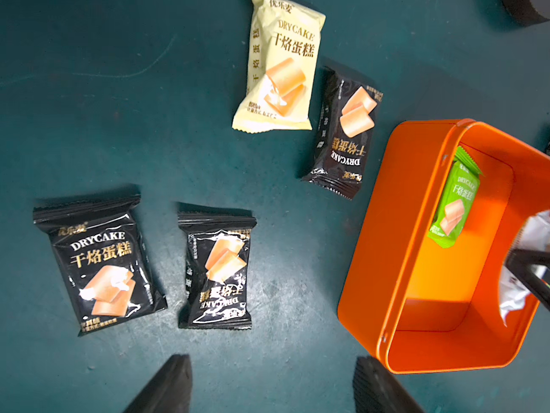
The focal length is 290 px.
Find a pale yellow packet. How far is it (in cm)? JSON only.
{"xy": [285, 25], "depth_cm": 16.9}
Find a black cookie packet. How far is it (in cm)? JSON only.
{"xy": [351, 101], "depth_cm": 20.0}
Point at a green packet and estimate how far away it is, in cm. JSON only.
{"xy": [461, 186], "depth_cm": 25.6}
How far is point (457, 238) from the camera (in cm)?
29.0
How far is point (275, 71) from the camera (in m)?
0.171
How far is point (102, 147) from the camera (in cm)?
16.5
